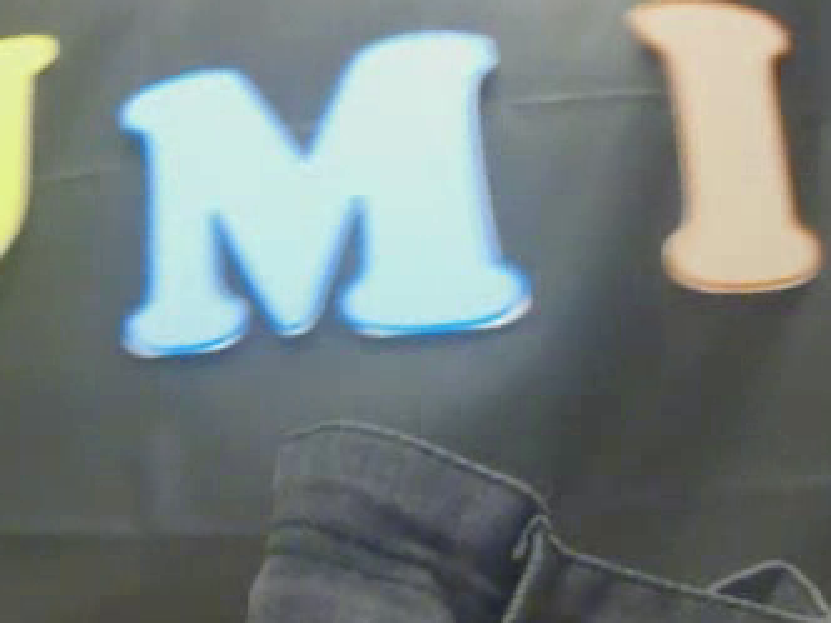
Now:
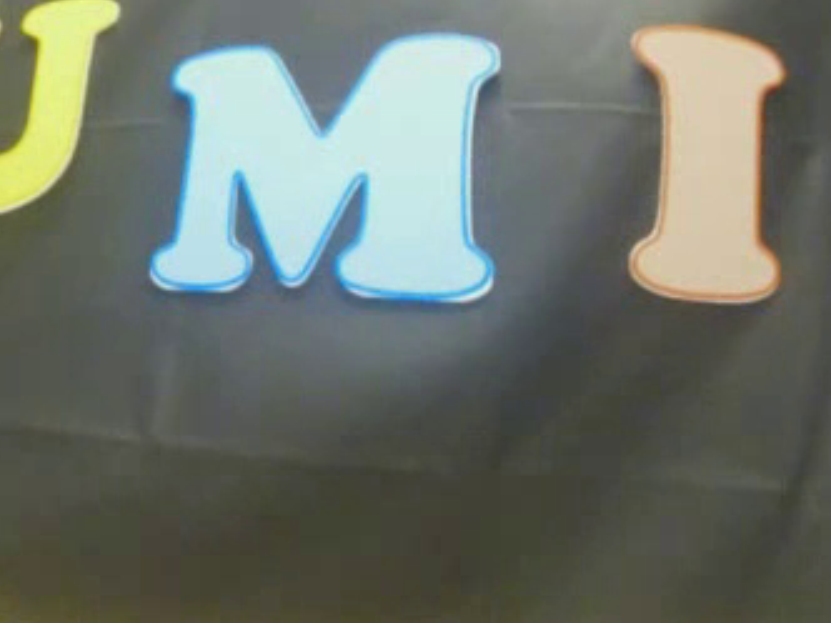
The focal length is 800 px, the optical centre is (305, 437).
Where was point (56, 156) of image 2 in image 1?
[3, 219]
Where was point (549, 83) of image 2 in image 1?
[547, 74]
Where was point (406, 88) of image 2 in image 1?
[393, 95]
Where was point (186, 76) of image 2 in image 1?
[137, 112]
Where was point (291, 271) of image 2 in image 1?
[292, 317]
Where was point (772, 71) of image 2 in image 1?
[774, 37]
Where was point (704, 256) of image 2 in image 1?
[741, 242]
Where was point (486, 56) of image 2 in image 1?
[479, 50]
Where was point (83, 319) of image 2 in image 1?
[57, 400]
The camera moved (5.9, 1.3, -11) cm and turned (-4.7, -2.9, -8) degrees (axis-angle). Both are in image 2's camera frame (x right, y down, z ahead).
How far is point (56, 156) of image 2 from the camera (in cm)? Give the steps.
In image 1: (3, 219)
Lens distortion: too large to triangulate
Depth ≈ 86.1 cm
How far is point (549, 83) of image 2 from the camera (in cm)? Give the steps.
In image 1: (547, 74)
Lens distortion: too large to triangulate
Depth ≈ 71.5 cm
